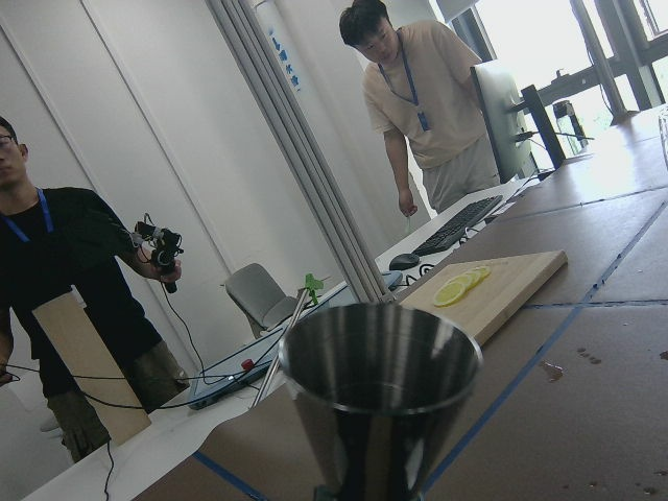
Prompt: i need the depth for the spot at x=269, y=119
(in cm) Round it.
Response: About 82 cm.

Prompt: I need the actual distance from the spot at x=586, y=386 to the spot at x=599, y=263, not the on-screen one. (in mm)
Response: That's roughly 283 mm.

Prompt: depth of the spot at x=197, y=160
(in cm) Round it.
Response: 272 cm.

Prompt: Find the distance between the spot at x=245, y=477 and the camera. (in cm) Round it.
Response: The camera is 58 cm from the spot at x=245, y=477.

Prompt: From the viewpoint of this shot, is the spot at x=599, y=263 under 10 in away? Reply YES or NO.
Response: NO

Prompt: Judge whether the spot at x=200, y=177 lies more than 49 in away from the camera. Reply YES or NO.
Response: YES

